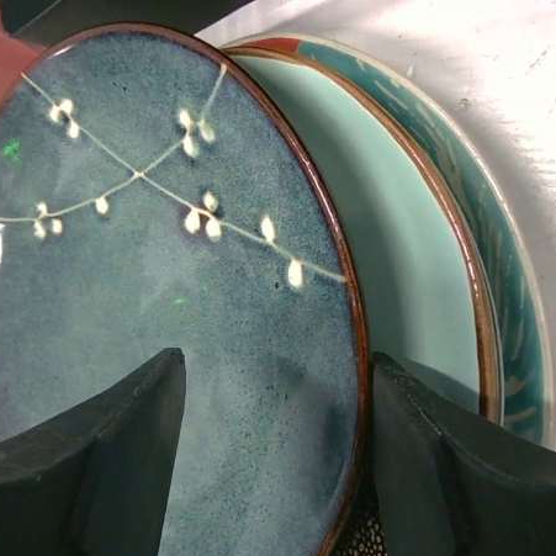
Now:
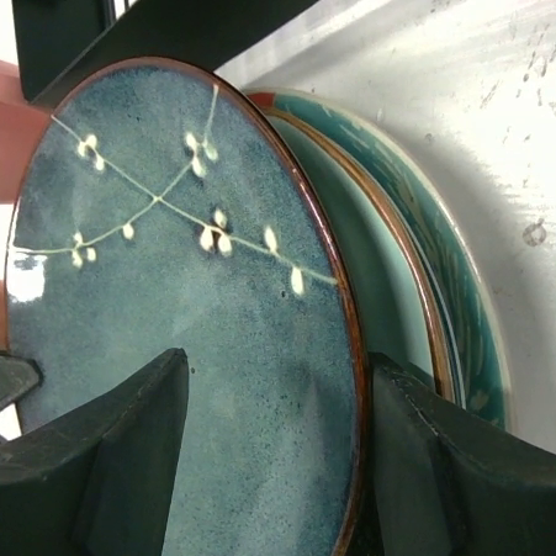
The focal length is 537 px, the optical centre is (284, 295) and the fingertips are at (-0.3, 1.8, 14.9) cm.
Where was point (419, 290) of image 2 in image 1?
[469, 270]
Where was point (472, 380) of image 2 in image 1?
[507, 368]
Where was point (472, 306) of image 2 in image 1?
[515, 288]
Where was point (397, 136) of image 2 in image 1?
[433, 98]
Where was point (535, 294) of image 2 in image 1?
out of view
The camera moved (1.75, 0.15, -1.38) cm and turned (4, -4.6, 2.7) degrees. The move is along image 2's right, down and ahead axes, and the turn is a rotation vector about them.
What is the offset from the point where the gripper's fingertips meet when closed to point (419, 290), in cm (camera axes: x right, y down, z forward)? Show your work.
Match in image 1: (469, 270)
Lens distortion: small
Without the rotation = (469, 270) rotated by (-4, 4.6, -2.7) degrees = (518, 297)
Disparity in x = 518 - 419 = 99 px
Pixels from centre = 518 - 284 = 234 px
Depth = (focal length * move right - pixels from centre * move ahead) / disparity = (537 * 1.75 - 234 * (-1.38)) / 99 = (939.75 - (-322.92)) / 99 = 1262.67 / 99 = 12.8 cm
Right of the camera = (x - centre x) * depth / focal length = (419 - 284) * 12.8 / 537 = 3.2 cm
Down from the camera = (y - centre y) * depth / focal length = (290 - 295) * 12.8 / 537 = -0.1 cm
From the fingertips = (right, down, depth) - fingertips = (3.2, -0.1, 12.8) - (-0.3, 1.8, 14.9) = (3.5, -1.9, -2.1) cm
Is that point where the fingertips would close? no
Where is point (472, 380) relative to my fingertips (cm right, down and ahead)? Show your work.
Match in image 1: (507, 368)
Lens distortion: small
Without the rotation = (507, 368) rotated by (-4, 4.6, -2.7) degrees = (567, 398)
Disparity in x = 567 - 472 = 95 px
Pixels from centre = 567 - 284 = 283 px
Depth = (focal length * move right - pixels from centre * move ahead) / disparity = (537 * 1.75 - 283 * (-1.38)) / 95 = (939.75 - (-390.54)) / 95 = 1330.29 / 95 = 14.0 cm
Right of the camera = (x - centre x) * depth / focal length = (472 - 284) * 14.0 / 537 = 4.9 cm
Down from the camera = (y - centre y) * depth / focal length = (380 - 295) * 14.0 / 537 = 2.2 cm
From the fingertips = (right, down, depth) - fingertips = (4.9, 2.2, 14.0) - (-0.3, 1.8, 14.9) = (5.2, 0.4, -0.9) cm
Is that point where the fingertips would close? no
